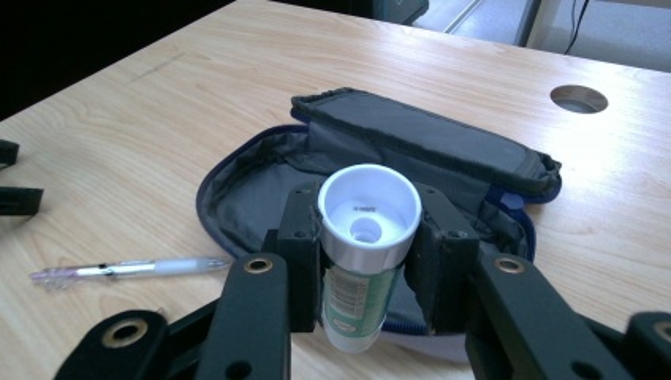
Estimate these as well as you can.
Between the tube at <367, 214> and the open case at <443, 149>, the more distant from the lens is the open case.
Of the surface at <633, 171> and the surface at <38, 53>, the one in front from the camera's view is the surface at <633, 171>.
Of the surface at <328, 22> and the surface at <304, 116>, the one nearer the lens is the surface at <304, 116>.
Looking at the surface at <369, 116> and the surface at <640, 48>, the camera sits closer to the surface at <369, 116>.
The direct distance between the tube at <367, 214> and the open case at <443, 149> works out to 15.5cm.
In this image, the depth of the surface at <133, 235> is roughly 27.3cm.
